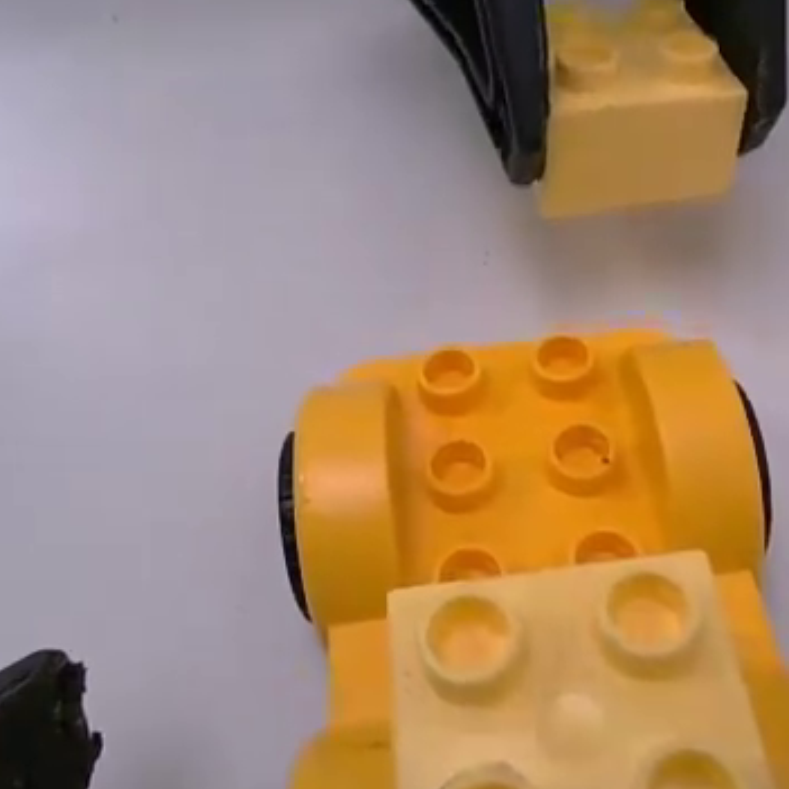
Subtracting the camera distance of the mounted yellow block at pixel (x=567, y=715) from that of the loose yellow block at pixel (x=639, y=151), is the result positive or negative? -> Positive
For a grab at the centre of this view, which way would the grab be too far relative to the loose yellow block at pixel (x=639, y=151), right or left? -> Left
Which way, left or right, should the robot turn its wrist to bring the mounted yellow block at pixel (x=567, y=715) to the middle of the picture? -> Right
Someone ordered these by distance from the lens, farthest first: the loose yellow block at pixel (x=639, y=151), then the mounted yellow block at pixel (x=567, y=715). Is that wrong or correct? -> Correct
